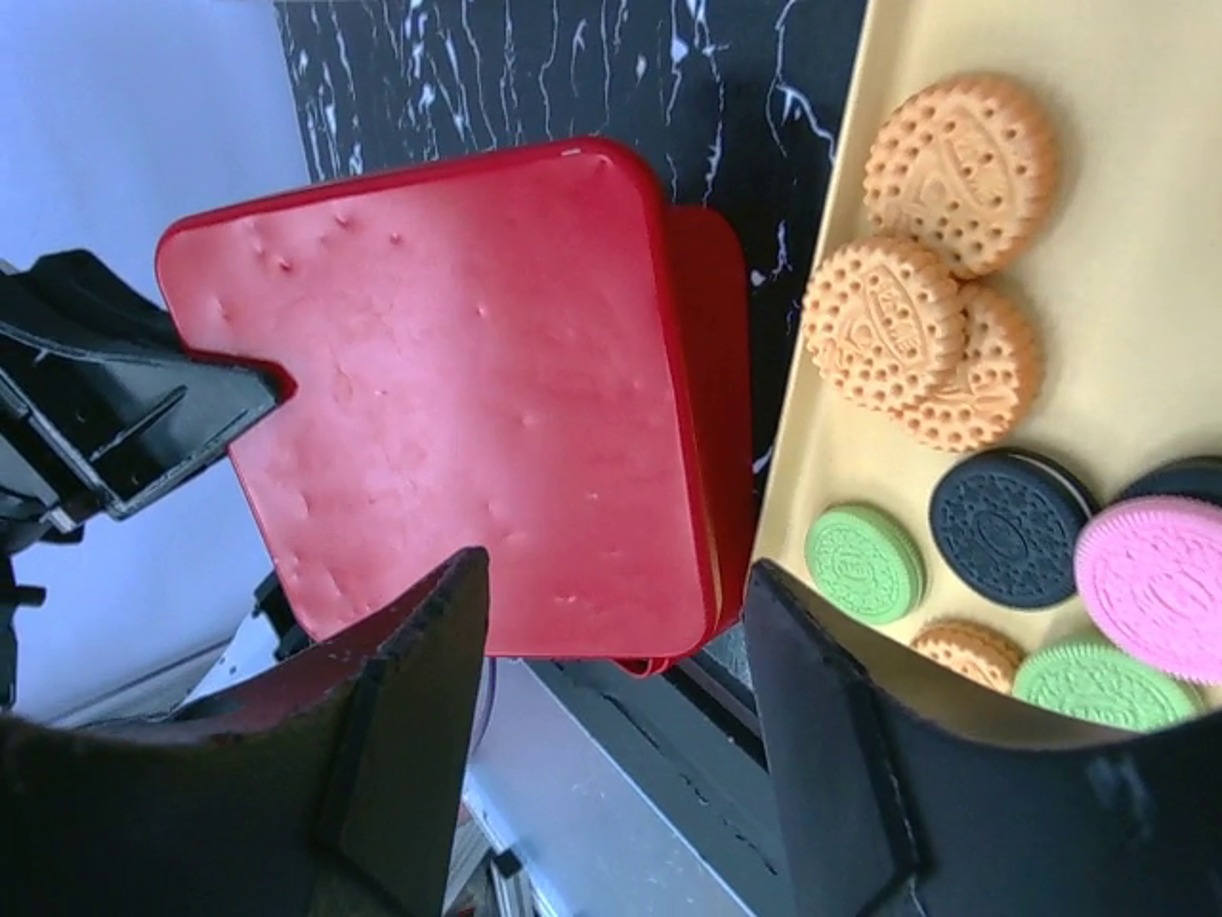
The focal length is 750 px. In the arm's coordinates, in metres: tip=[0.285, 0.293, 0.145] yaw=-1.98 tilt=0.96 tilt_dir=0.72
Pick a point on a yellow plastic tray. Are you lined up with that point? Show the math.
Yellow plastic tray: pixel (1117, 285)
Where the gripper would land if lowered straight down: (932, 411)
Error right in the picture ≈ 0.033 m
Error up in the picture ≈ 0.042 m
Picture right, in the arm's axes = (cos(yaw), sin(yaw)) = (cos(-1.98), sin(-1.98)) = (-0.398, -0.917)
Picture up, in the arm's axes = (-sin(yaw), cos(yaw)) = (0.917, -0.398)
Move = error right · picture right + error up · picture up = 0.033 · (-0.398, -0.917) + 0.042 · (0.917, -0.398) = (0.025, -0.047) m
Target = tip + move = (0.285, 0.293) + (0.025, -0.047) = (0.310, 0.246) m
Length of the move = √(0.025² + (-0.047)²) = 0.053 m
Lined up (within 0.02 m)? 0.053 ≥ 0.02, so no
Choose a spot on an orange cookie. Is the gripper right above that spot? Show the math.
Orange cookie: pixel (961, 170)
Where the gripper would land if lowered straight down: (932, 411)
Error right in the picture ≈ -0.005 m (measured in the arm's xy plane; from this camera angle, the point appears right of the landing spot)
Error up in the picture ≈ 0.064 m
Picture right, in the arm's axes = (cos(yaw), sin(yaw)) = (cos(-1.98), sin(-1.98)) = (-0.398, -0.917)
Picture up, in the arm's axes = (-sin(yaw), cos(yaw)) = (0.917, -0.398)
Move = error right · picture right + error up · picture up = -0.005 · (-0.398, -0.917) + 0.064 · (0.917, -0.398) = (0.061, -0.021) m
Target = tip + move = (0.285, 0.293) + (0.061, -0.021) = (0.346, 0.272) m
Length of the move = √(0.061² + (-0.021)²) = 0.065 m
Lined up (within 0.02 m)? 0.065 ≥ 0.02, so no
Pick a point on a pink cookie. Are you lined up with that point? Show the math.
Pink cookie: pixel (1148, 564)
Where the gripper would land if lowered straight down: (932, 411)
Error right in the picture ≈ 0.062 m
Error up in the picture ≈ -0.015 m
Picture right, in the arm's axes = (cos(yaw), sin(yaw)) = (cos(-1.98), sin(-1.98)) = (-0.398, -0.917)
Picture up, in the arm's axes = (-sin(yaw), cos(yaw)) = (0.917, -0.398)
Move = error right · picture right + error up · picture up = 0.062 · (-0.398, -0.917) + (-0.015) · (0.917, -0.398) = (-0.038, -0.051) m
Target = tip + move = (0.285, 0.293) + (-0.038, -0.051) = (0.247, 0.242) m
Length of the move = √((-0.038)² + (-0.051)²) = 0.064 m
Lined up (within 0.02 m)? 0.064 ≥ 0.02, so no
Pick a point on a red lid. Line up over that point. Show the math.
Red lid: pixel (468, 319)
Where the gripper would land if lowered straight down: (932, 411)
Error right in the picture ≈ -0.117 m
Error up in the picture ≈ 0.014 m
Picture right, in the arm's axes = (cos(yaw), sin(yaw)) = (cos(-1.98), sin(-1.98)) = (-0.398, -0.917)
Picture up, in the arm's axes = (-sin(yaw), cos(yaw)) = (0.917, -0.398)
Move = error right · picture right + error up · picture up = -0.117 · (-0.398, -0.917) + 0.014 · (0.917, -0.398) = (0.059, 0.102) m
Target = tip + move = (0.285, 0.293) + (0.059, 0.102) = (0.344, 0.395) m
Length of the move = √(0.059² + 0.102²) = 0.118 m
Lined up to begin with (within 0.02 m)? 0.118 ≥ 0.02, so no
